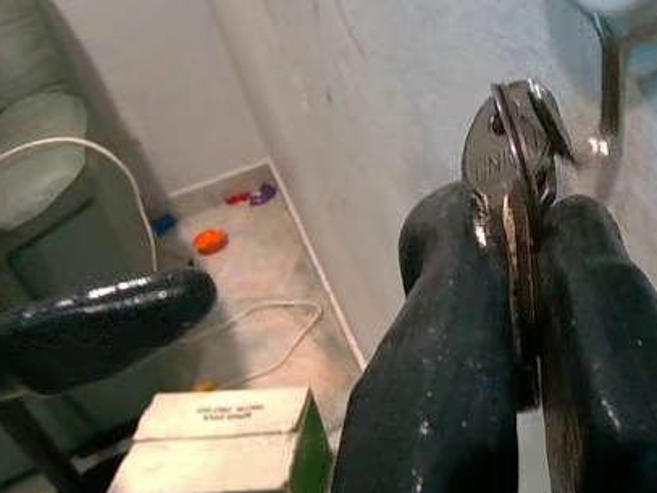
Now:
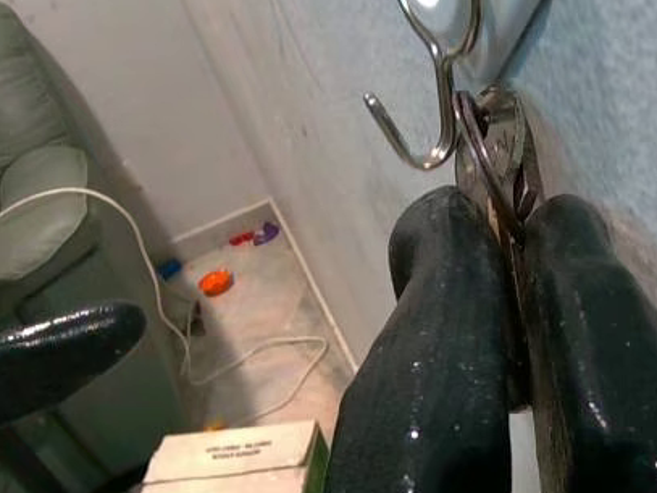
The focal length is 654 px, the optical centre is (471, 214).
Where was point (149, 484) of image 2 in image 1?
[139, 441]
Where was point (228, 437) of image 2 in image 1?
[219, 398]
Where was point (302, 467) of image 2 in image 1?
[294, 434]
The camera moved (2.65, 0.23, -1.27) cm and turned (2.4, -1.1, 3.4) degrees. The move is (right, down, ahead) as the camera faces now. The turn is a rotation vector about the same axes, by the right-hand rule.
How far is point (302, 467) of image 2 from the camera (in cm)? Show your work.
In image 1: (294, 434)
Lens distortion: small
Corrected for the turn = (294, 434) rotated by (-2.4, 1.1, -3.4) degrees = (319, 474)
Shift in x = 319 - 302 = 17 px
Pixels from centre = 319 - 471 = -152 px
Depth = (focal length * move right - pixels from centre * move ahead) / shift = (654 * 2.65 - (-152) * (-1.27)) / 17 = (1733.1 - 193.04) / 17 = 1540.06 / 17 = 90.6 cm
